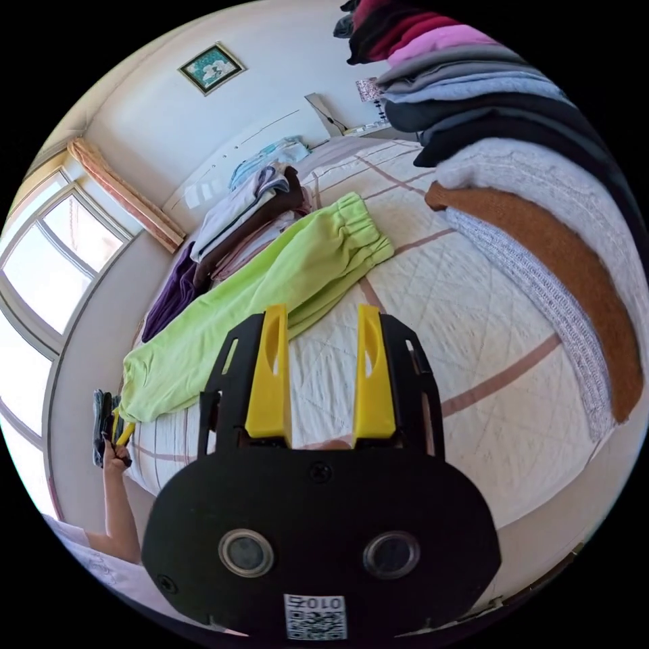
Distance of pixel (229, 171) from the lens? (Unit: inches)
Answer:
53.0 inches
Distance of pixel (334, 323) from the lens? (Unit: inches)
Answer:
8.9 inches
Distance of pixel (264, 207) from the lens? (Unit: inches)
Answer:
12.4 inches
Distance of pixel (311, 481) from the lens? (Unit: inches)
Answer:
1.7 inches
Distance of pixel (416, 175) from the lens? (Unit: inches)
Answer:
12.2 inches
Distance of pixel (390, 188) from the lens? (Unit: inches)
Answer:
12.8 inches
